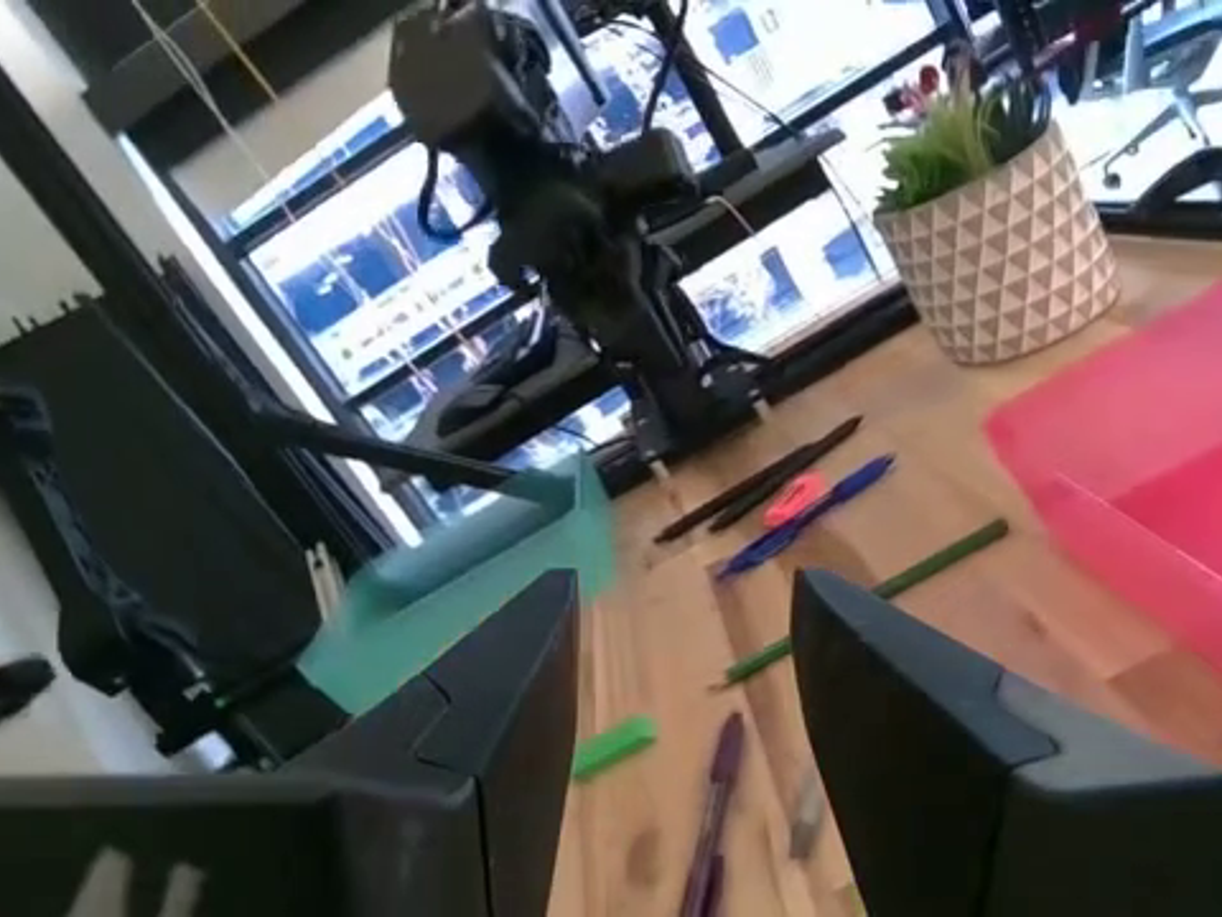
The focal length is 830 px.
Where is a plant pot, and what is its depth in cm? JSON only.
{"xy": [1004, 258], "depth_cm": 54.8}
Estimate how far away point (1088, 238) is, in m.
0.551
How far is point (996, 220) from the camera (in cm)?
53.8
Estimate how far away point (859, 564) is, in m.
0.467
